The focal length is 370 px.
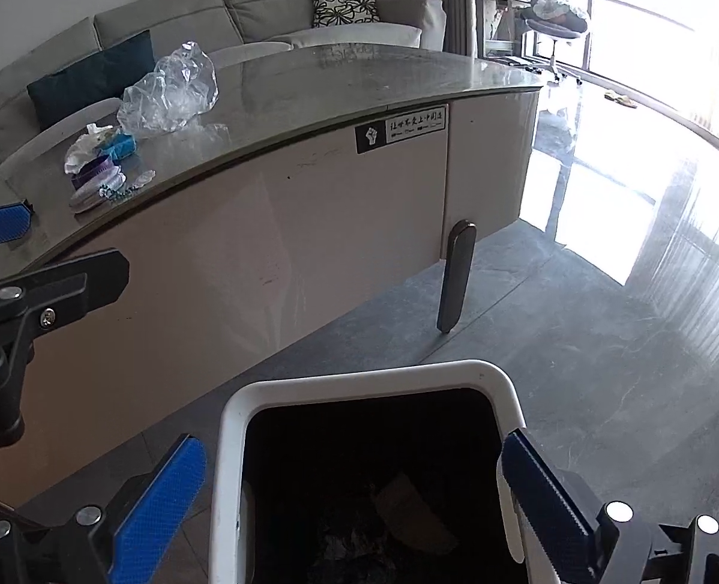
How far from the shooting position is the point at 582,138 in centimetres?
140.0

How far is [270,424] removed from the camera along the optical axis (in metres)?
0.246

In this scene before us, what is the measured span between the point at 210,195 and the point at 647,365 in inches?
29.45

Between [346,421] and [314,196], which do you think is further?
[314,196]

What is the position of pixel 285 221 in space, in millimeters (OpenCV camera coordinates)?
(-66, -64, 322)

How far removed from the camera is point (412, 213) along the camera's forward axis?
0.420 metres

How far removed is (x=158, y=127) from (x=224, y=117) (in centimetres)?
7.3

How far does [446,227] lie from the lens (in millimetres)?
475

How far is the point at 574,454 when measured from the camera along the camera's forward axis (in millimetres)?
442

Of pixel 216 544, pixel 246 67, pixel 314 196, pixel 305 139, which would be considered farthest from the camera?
pixel 246 67

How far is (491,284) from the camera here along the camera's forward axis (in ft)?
2.343

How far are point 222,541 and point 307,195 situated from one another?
0.916 feet

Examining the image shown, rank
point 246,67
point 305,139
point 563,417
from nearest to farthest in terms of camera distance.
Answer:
1. point 305,139
2. point 563,417
3. point 246,67

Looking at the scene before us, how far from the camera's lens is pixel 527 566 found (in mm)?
149

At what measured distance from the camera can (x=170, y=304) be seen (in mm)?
292

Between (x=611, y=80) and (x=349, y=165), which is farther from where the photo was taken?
(x=611, y=80)

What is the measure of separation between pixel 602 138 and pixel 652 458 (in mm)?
1643

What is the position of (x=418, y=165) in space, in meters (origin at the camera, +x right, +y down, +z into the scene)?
(0.062, -0.137, 0.377)

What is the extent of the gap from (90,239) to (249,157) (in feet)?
0.448

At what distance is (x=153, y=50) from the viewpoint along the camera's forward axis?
1.345 meters

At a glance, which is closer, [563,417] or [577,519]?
[577,519]

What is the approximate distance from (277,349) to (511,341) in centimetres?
41.3

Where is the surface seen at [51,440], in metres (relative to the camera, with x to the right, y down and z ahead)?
(-0.327, 0.143, 0.261)
